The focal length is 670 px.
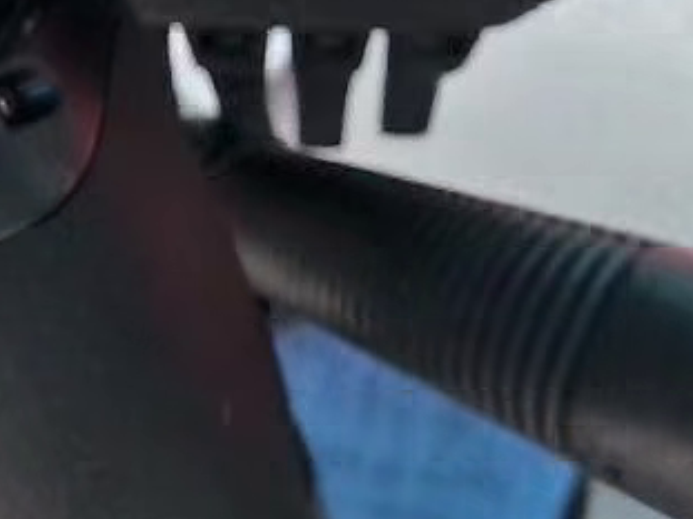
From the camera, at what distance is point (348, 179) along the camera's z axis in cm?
10.8

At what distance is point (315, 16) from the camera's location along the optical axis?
0.066m

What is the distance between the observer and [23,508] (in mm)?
65

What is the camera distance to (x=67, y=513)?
0.066 m

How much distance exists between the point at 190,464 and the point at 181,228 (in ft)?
0.080

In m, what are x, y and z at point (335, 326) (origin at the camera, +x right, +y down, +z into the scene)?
(-0.002, 0.010, 0.102)

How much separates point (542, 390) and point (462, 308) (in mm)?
14

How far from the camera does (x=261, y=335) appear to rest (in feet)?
0.246

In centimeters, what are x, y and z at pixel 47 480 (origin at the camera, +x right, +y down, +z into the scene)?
(-3.0, 2.2, 6.4)

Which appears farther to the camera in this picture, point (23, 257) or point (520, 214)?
point (520, 214)

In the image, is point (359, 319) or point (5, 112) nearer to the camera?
point (5, 112)

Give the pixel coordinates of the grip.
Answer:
(607, 379)

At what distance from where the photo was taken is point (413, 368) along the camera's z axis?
97mm

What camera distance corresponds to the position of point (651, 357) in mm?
79

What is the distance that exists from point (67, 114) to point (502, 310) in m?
0.058

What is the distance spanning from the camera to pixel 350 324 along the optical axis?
10.0cm
